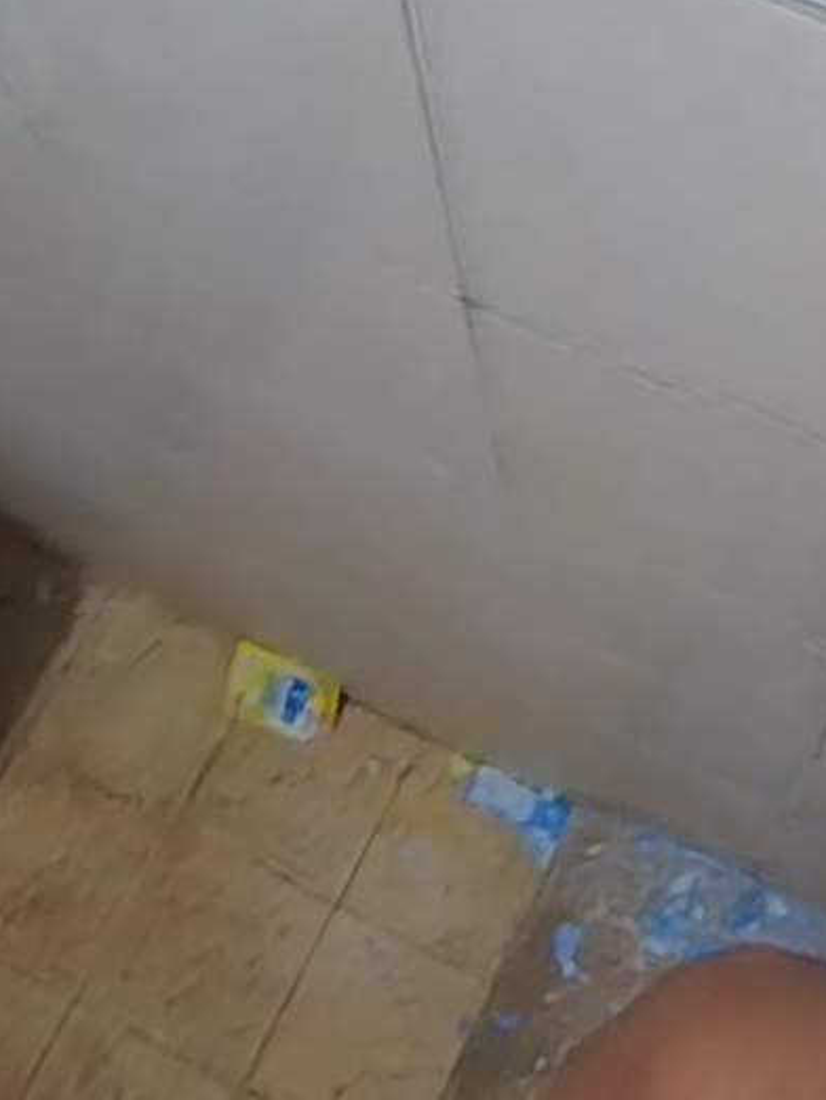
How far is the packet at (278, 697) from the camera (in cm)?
178.0
